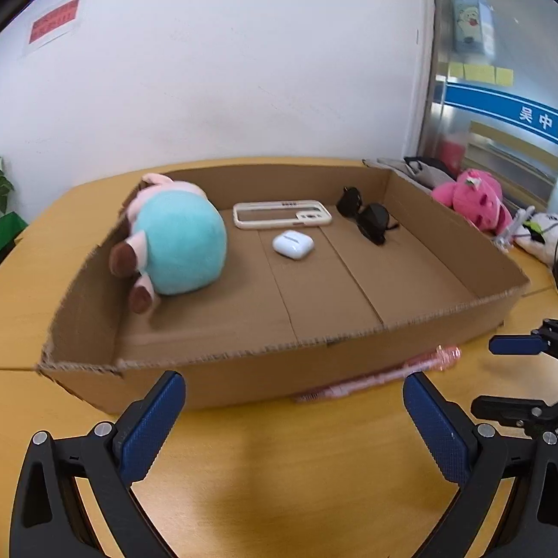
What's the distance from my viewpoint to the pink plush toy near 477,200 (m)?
0.448 m
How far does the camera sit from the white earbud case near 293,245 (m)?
0.314 m
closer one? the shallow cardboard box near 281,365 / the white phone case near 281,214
The shallow cardboard box
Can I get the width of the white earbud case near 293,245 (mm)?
48 mm
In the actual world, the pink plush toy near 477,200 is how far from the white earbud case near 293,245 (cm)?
44.8 cm
